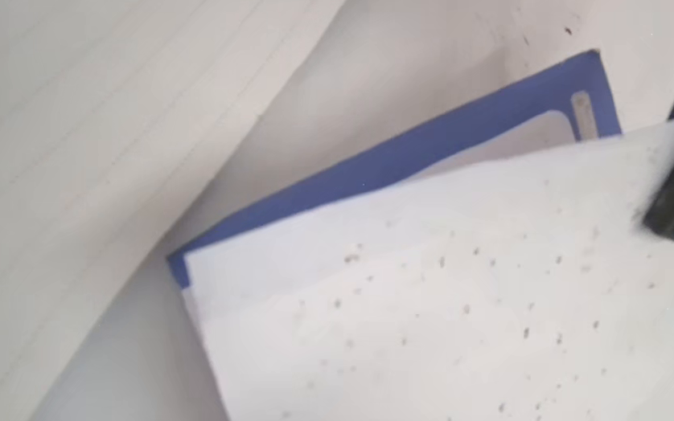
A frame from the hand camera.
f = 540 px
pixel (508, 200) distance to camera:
90 millimetres
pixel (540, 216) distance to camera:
93 millimetres
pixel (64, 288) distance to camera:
108 millimetres
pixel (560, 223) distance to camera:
95 millimetres
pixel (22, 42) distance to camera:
121 millimetres
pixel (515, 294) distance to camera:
98 millimetres
